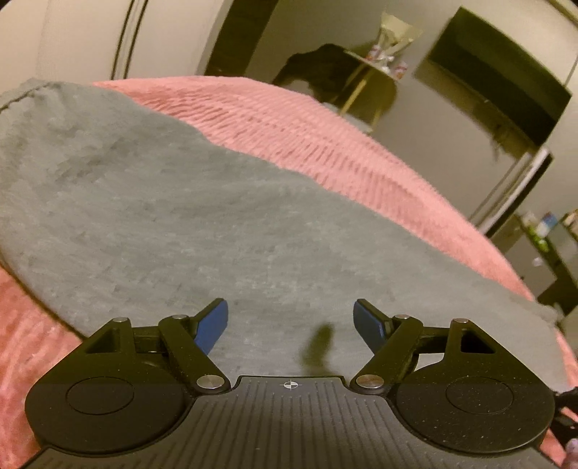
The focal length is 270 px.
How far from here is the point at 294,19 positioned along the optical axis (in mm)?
1750

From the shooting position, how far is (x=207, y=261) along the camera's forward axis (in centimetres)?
17.5

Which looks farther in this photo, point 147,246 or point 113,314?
point 147,246

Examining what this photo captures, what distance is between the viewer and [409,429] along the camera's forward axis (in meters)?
0.043

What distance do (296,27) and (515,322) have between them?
2.441 m

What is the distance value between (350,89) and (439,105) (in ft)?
2.044

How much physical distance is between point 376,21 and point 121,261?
7.183ft

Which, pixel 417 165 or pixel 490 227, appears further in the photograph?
pixel 417 165

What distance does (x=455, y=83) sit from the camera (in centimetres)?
133.3

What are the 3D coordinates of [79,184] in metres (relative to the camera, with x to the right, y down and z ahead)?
(-0.161, -0.041, 0.154)

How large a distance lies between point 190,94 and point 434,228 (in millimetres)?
462

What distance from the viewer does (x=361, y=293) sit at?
21.3 cm

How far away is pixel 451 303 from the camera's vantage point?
26.7cm

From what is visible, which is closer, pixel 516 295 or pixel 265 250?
pixel 265 250

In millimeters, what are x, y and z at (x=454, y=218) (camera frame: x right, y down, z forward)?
(349, -44, 505)

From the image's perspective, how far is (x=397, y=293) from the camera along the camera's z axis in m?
0.234

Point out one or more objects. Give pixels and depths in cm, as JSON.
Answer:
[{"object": "pink bedspread", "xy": [325, 152], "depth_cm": 41.8}, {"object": "grey pants", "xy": [151, 216], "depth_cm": 17.5}, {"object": "bed", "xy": [361, 162], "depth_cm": 45.5}]

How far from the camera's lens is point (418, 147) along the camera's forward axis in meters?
1.659
